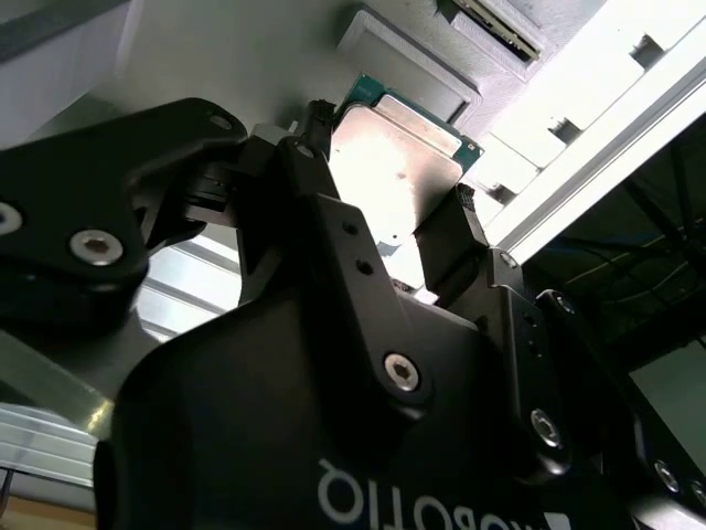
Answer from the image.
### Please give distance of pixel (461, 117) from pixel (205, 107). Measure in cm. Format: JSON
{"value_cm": 11.2}

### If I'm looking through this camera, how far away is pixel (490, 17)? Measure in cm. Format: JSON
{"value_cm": 14.4}

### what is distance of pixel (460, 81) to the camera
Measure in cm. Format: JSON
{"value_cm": 17.3}

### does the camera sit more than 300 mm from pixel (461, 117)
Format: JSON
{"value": false}

